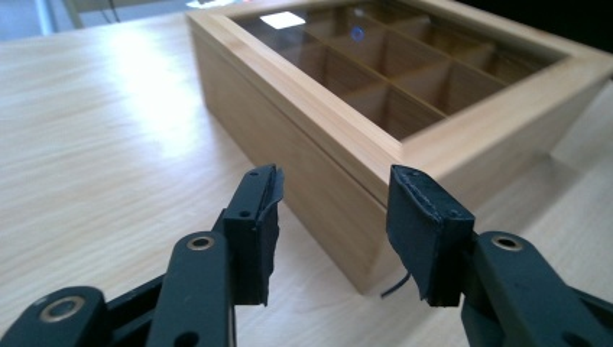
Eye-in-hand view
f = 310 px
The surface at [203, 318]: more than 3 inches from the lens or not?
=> no
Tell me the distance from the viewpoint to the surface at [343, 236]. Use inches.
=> Roughly 6.8 inches.
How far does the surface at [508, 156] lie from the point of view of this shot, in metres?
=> 0.188 metres, roughly.
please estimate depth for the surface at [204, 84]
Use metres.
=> Approximately 0.281 metres.
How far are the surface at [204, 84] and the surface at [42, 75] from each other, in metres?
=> They're about 0.196 metres apart.
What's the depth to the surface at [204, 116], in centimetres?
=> It's roughly 29.4 centimetres from the lens.
